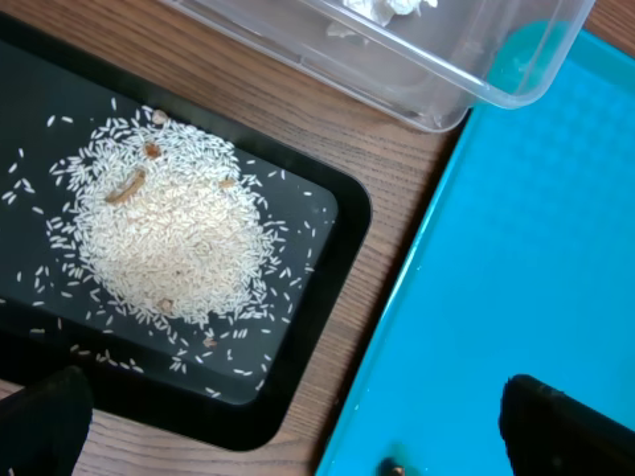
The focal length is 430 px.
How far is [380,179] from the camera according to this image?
306 mm

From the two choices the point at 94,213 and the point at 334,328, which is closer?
the point at 94,213

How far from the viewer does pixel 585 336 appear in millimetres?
354

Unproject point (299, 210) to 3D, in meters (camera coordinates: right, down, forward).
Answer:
(-0.012, -0.018, 0.293)

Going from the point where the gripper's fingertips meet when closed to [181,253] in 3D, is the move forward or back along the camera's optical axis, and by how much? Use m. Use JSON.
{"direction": "forward", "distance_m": 0.182}

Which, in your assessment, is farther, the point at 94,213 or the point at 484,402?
the point at 484,402

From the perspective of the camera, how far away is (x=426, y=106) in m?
0.300

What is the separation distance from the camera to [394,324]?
31.8cm

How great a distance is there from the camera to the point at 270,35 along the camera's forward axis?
275 mm

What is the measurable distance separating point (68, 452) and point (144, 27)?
25.6 centimetres

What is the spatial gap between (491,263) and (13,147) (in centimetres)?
33.3

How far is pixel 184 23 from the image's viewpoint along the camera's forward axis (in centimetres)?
26.6

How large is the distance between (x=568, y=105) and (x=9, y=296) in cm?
41.1

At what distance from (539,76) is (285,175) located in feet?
0.507

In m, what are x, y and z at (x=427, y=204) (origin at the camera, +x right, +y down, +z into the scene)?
(0.080, -0.024, 0.316)

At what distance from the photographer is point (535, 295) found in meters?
0.340

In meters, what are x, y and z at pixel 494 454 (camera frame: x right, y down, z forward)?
(0.142, 0.174, 0.349)

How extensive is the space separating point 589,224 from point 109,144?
355 millimetres

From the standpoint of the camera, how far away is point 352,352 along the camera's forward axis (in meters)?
0.317

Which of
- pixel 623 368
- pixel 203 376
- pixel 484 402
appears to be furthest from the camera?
pixel 623 368

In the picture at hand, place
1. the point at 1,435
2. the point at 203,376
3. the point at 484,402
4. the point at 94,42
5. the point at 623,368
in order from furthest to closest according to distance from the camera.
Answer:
1. the point at 623,368
2. the point at 484,402
3. the point at 203,376
4. the point at 94,42
5. the point at 1,435

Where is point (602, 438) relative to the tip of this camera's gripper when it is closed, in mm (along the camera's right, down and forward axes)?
(49, -3, -27)

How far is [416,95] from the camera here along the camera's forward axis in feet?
0.970

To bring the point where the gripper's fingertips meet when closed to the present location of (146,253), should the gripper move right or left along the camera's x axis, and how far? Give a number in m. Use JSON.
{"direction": "left", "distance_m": 0.105}

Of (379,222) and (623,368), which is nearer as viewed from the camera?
(379,222)

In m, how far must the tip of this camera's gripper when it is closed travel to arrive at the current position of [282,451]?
0.253

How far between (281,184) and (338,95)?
2.83 inches
